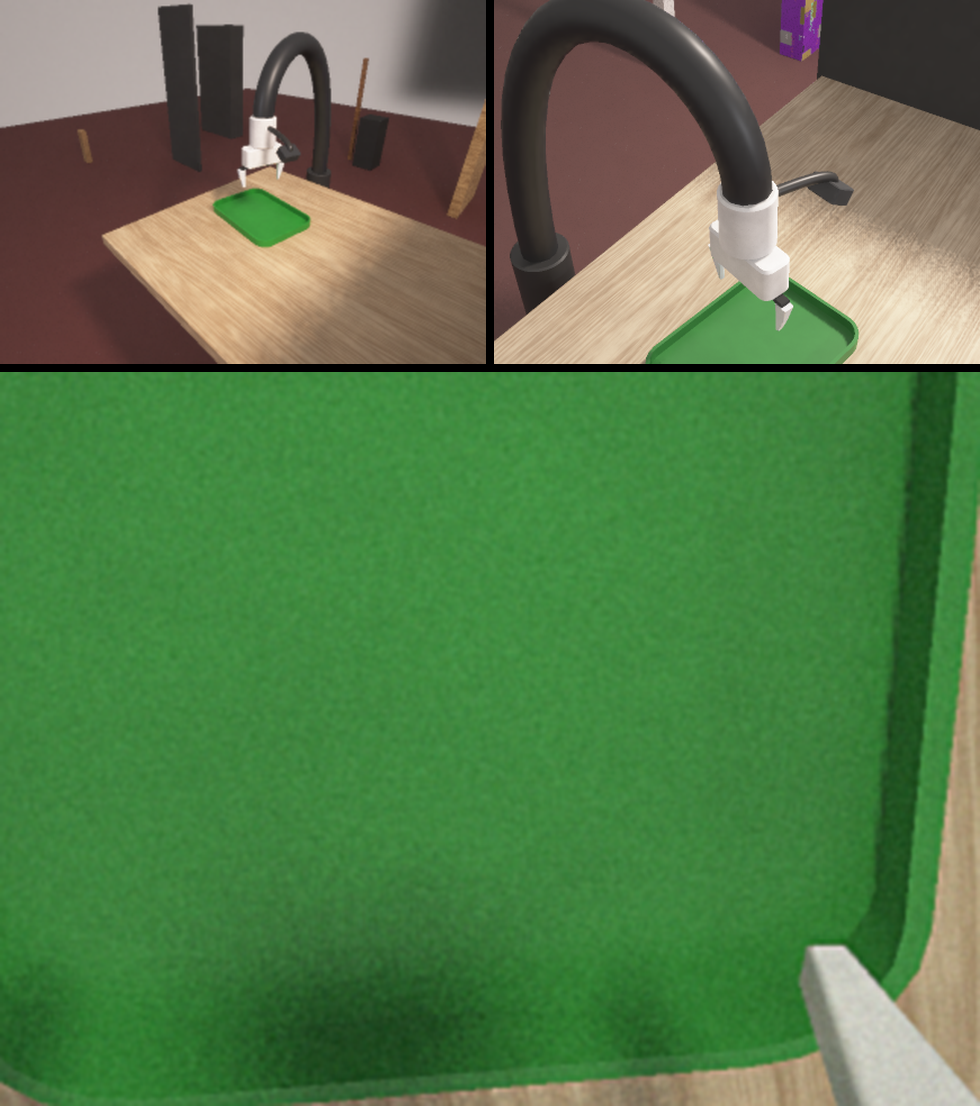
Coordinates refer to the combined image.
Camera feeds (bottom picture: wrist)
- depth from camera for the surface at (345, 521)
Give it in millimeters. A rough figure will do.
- 242 millimetres
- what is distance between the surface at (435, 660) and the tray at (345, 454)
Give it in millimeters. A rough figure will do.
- 44 millimetres
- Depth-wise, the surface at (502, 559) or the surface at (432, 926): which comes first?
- The surface at (502, 559)
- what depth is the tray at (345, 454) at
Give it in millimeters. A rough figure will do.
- 234 millimetres
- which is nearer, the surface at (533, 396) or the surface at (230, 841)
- The surface at (533, 396)
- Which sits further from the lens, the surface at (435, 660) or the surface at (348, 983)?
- The surface at (348, 983)
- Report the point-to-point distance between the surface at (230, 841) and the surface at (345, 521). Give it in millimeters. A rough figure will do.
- 74 millimetres
